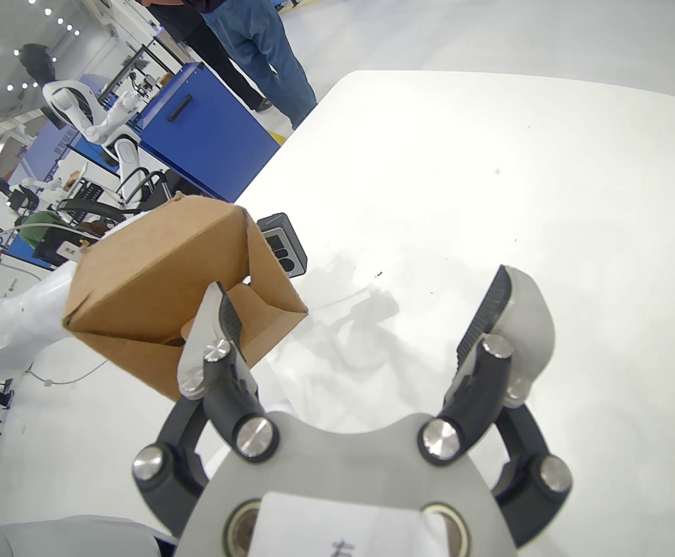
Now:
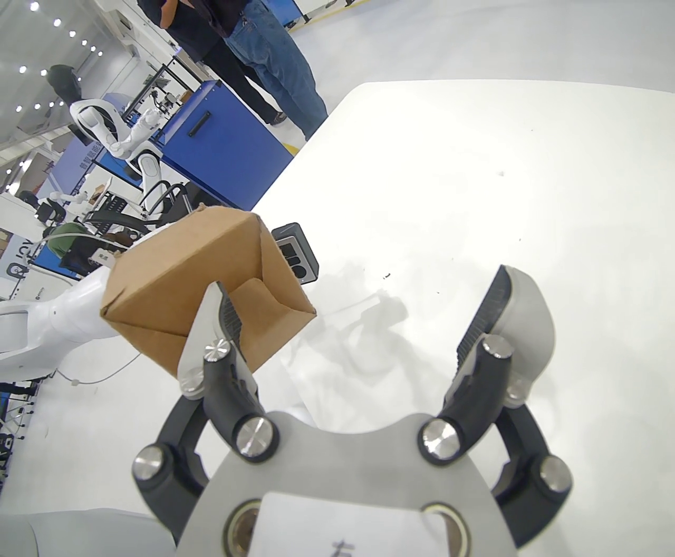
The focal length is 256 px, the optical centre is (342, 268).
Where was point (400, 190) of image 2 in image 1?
[391, 182]
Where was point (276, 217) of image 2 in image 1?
[262, 207]
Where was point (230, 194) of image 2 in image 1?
[212, 183]
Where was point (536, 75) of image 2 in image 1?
[523, 71]
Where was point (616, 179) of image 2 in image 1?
[608, 177]
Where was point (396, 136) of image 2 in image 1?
[387, 126]
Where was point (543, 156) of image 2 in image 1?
[535, 152]
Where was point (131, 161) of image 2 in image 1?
[107, 146]
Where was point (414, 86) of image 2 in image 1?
[406, 76]
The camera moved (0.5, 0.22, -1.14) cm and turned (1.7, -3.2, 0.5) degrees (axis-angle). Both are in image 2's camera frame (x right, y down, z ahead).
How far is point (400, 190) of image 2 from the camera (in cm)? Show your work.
Match in image 1: (391, 182)
Lens distortion: small
With the camera's turn undone = (391, 182) rotated by (-1.7, 3.2, -0.5) degrees = (405, 189)
Disparity in x = 405 - 400 = 5 px, too small to triangulate
Estimated depth ≈ 42.6 cm
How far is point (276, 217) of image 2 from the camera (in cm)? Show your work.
Match in image 1: (262, 207)
Lens distortion: small
With the camera's turn undone = (262, 207) rotated by (-1.7, 3.2, -0.5) degrees = (277, 216)
Disparity in x = 277 - 276 = 1 px, too small to triangulate
Estimated depth ≈ 58.9 cm
